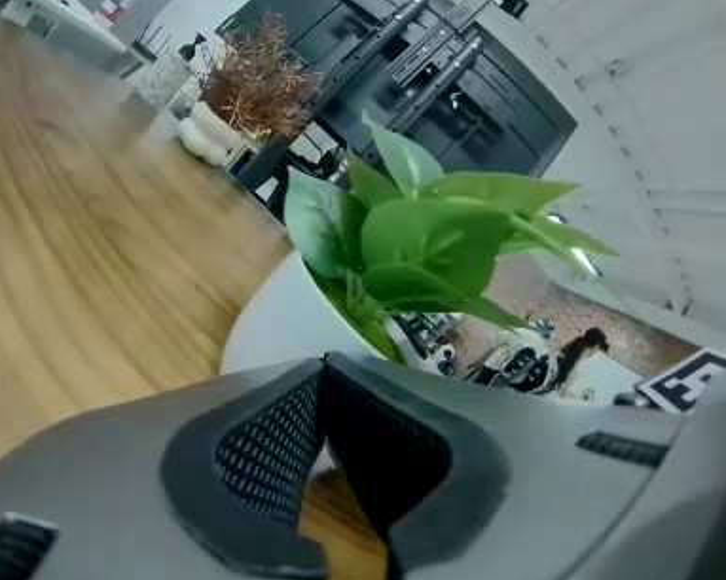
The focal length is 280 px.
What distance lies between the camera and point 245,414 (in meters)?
0.07

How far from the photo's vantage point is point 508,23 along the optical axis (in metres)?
1.54

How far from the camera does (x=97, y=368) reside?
0.09m

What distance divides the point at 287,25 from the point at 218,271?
956 mm

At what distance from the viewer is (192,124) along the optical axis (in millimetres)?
375

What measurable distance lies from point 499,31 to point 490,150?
179.8cm

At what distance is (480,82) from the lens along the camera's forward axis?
0.68 m

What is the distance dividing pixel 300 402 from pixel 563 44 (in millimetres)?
2801

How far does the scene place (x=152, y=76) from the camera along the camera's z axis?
1.086 feet

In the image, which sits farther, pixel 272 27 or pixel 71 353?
pixel 272 27

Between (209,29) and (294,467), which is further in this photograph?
(209,29)

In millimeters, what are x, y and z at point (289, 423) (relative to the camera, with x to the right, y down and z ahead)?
(-22, 44, 90)

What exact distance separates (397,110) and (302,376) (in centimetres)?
84.7

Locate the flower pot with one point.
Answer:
(275,317)

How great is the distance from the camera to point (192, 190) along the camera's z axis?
0.30 m

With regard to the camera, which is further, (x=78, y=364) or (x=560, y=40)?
(x=560, y=40)

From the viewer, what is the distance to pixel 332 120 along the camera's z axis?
0.73m

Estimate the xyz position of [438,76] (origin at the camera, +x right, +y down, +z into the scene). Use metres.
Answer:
(0.228, -0.562, 0.638)
